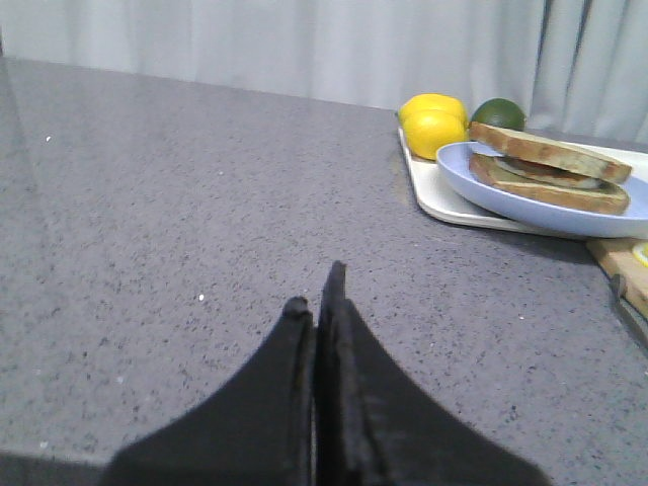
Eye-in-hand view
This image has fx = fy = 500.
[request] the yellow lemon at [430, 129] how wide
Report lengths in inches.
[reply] 2.5
